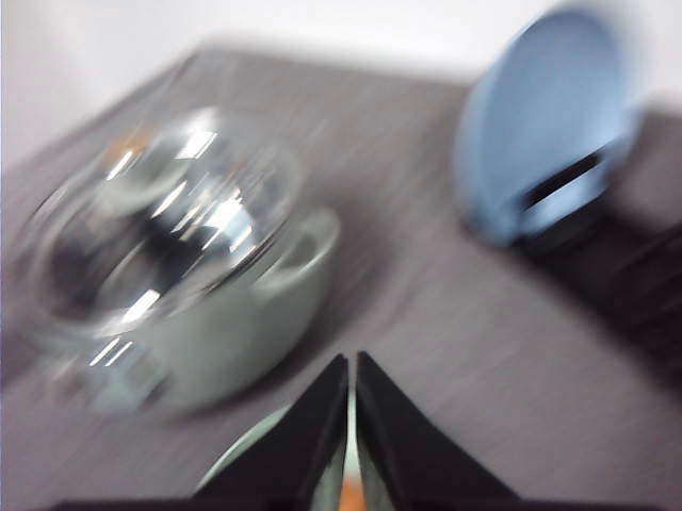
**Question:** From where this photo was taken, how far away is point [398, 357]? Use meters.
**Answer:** It's 0.432 meters away.

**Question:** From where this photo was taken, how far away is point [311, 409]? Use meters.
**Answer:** It's 0.094 meters away.

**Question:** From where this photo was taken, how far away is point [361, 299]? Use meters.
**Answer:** It's 0.485 meters away.

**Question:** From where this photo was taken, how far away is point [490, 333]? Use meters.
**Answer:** It's 0.434 meters away.

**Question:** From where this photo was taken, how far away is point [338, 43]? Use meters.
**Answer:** It's 0.845 meters away.

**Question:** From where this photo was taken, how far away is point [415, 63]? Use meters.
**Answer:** It's 0.785 meters away.

